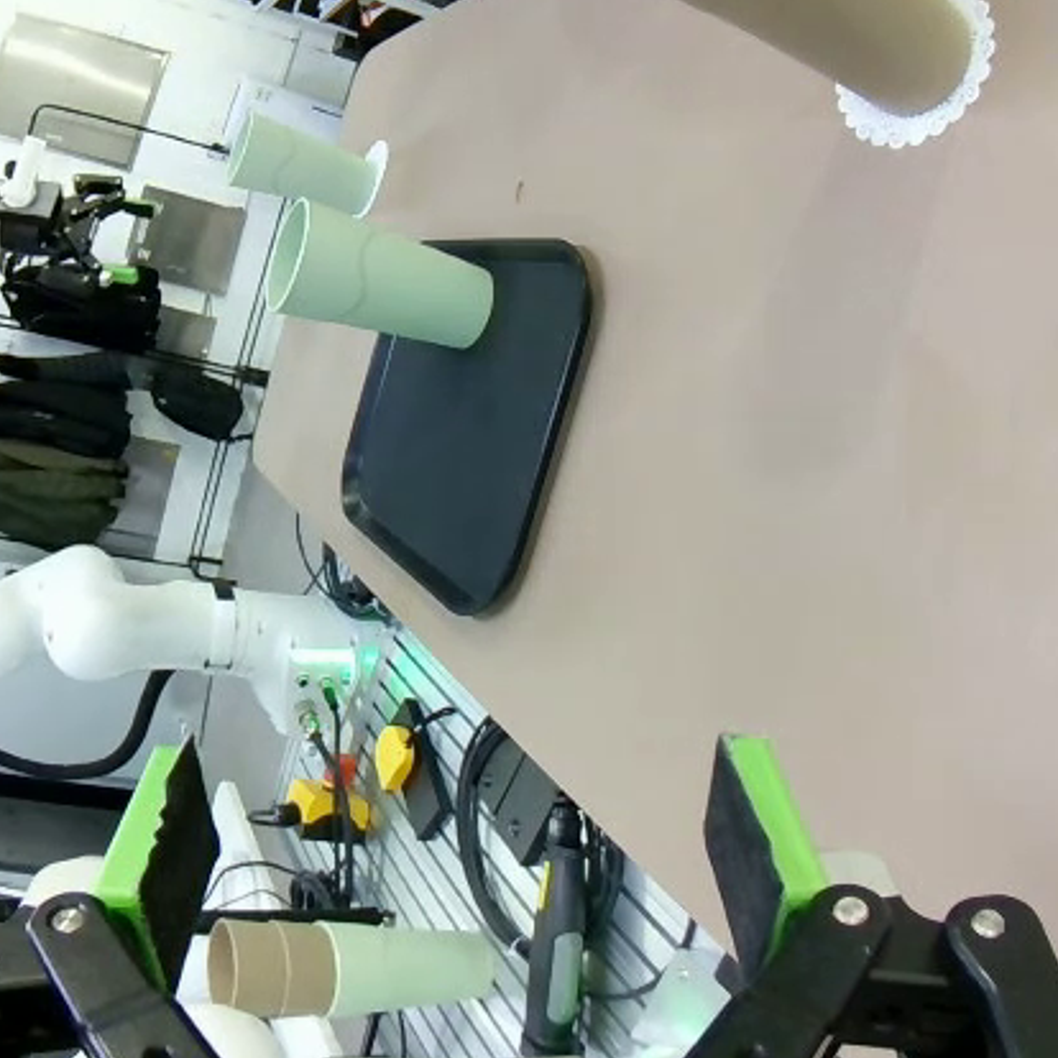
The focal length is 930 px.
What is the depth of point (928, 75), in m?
0.332
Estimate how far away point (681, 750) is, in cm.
44.0
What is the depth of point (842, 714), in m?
0.357
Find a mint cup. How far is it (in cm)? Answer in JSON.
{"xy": [343, 269], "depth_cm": 63.0}
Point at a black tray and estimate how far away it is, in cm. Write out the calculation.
Location: (458, 428)
Edge pixels: (413, 576), (511, 240)
Apparent size = √((511 − 413)² + (576 − 240)²) = 350 px
Real size ≈ 26.5 cm
Distance from the camera = focal length × real size / apparent size = 930 × 26.5 / 350 = 70.4 cm
